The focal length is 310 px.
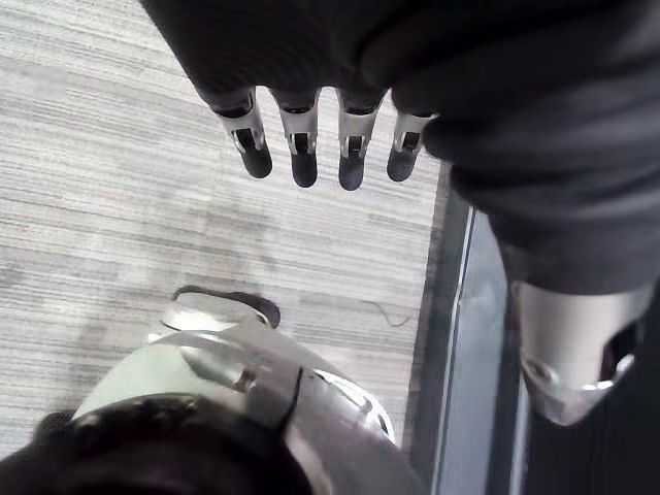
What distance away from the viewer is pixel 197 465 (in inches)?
4.25

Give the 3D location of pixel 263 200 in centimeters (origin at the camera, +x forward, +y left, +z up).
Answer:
(59.1, 14.3, 10.5)

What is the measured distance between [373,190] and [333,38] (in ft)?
1.951

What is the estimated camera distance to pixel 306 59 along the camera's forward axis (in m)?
0.074

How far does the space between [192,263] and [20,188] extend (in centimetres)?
27.7

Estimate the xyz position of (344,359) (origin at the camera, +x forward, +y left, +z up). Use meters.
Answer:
(0.605, -0.011, -0.198)

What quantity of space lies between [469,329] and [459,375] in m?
0.078

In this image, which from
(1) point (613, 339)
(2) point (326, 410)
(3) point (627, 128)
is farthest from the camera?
(2) point (326, 410)

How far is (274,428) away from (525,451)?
1.922 feet

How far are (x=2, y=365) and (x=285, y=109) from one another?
0.637m

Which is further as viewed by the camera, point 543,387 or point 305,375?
point 305,375

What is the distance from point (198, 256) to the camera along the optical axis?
0.555 meters

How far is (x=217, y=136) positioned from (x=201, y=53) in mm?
561

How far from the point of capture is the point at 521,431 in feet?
1.738

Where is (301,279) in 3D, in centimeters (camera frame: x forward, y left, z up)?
(59.8, 7.2, -4.5)

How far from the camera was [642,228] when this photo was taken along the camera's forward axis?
0.062 m

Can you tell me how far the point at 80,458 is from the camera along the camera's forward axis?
10.5cm

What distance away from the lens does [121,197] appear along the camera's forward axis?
0.528 metres

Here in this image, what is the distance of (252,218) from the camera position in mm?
583

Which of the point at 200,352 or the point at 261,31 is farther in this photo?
the point at 200,352

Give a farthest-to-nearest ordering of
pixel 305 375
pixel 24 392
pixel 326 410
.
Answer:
1. pixel 24 392
2. pixel 305 375
3. pixel 326 410

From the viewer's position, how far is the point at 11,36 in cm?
49.3
